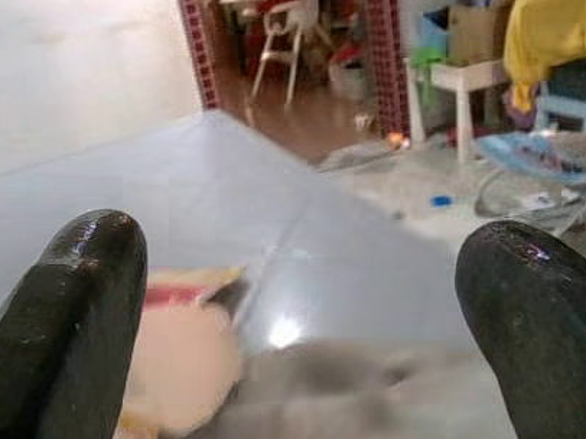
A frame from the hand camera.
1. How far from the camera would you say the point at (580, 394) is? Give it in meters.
0.072 m
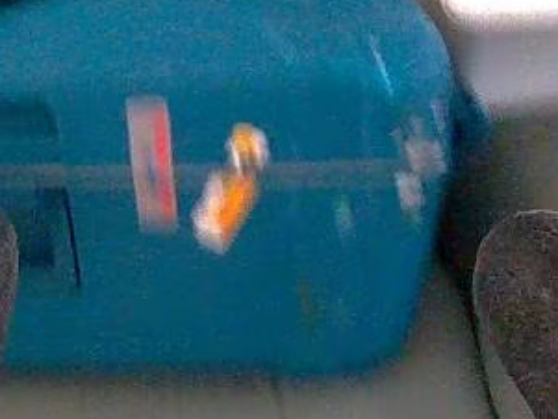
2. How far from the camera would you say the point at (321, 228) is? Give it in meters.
0.456 m
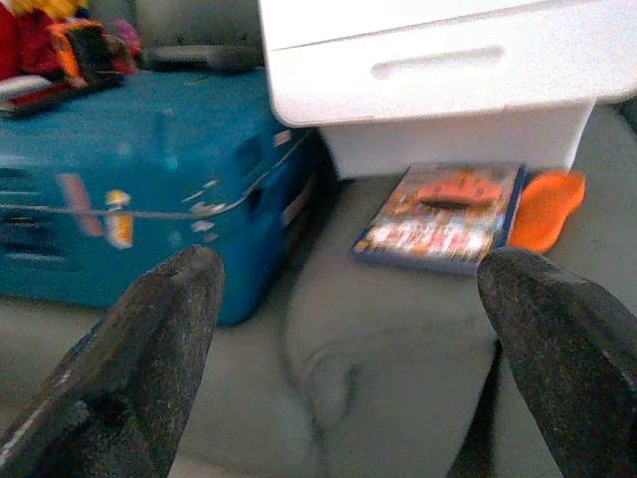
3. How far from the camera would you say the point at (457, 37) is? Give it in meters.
0.374 m
